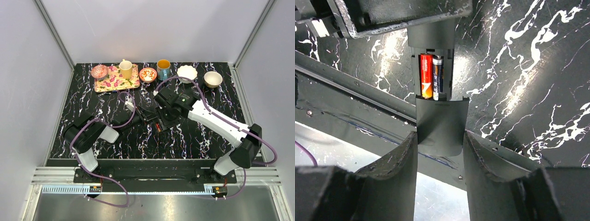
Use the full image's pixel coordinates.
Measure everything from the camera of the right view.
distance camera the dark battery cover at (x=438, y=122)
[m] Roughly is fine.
Roughly 0.14 meters.

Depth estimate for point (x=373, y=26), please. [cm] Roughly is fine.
Close to 12 centimeters.

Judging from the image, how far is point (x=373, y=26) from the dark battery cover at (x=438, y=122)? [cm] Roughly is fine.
8 centimeters

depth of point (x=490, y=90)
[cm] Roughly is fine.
It's 30 centimeters away.

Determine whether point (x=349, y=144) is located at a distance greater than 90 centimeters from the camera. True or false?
false

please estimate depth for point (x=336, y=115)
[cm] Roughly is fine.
Looks like 37 centimeters.

